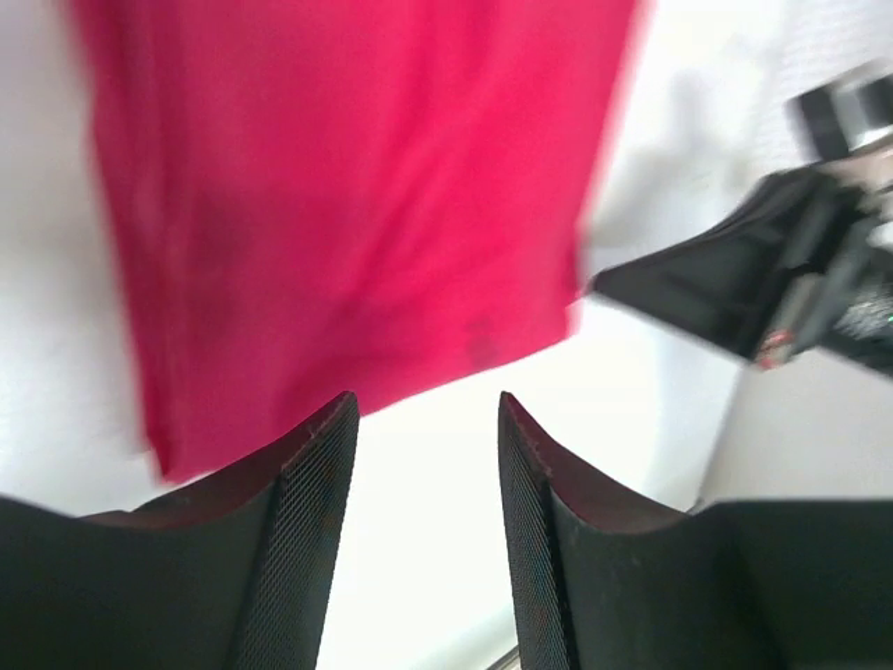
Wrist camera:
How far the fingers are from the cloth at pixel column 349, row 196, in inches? Roughly 3.9 in.
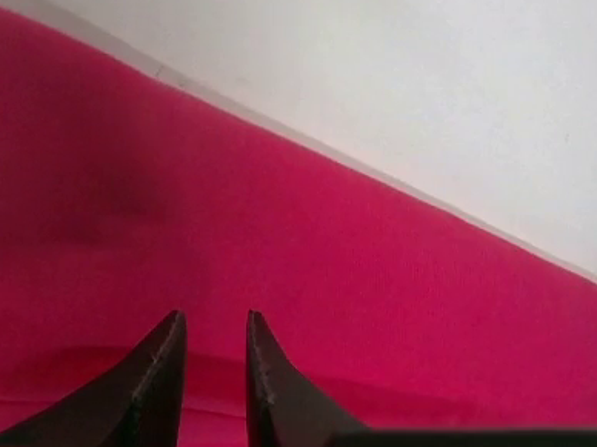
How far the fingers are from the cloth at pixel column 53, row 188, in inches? Roughly 2.0 in.
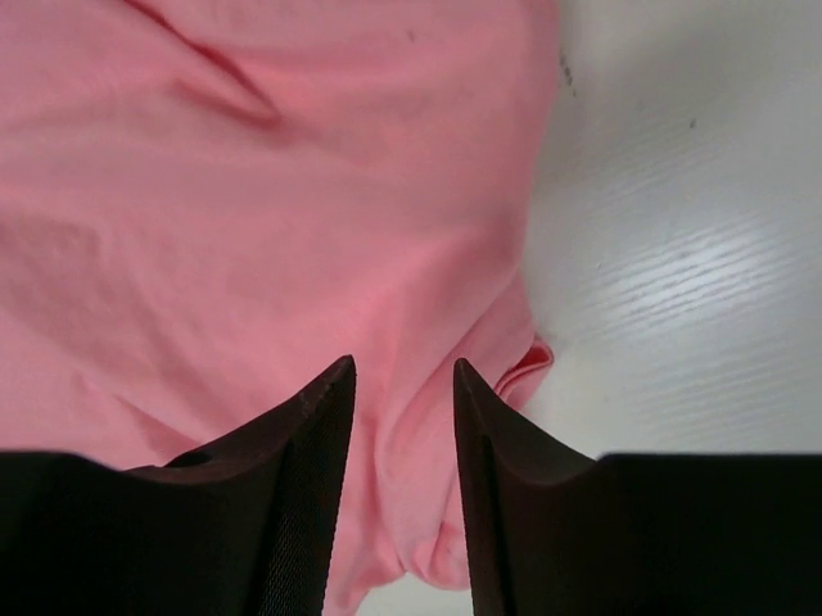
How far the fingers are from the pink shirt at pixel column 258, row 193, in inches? Roughly 4.1 in.
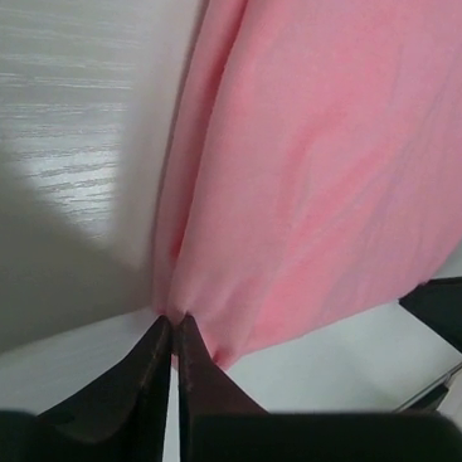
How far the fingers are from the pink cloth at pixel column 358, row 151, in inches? Roughly 3.4 in.
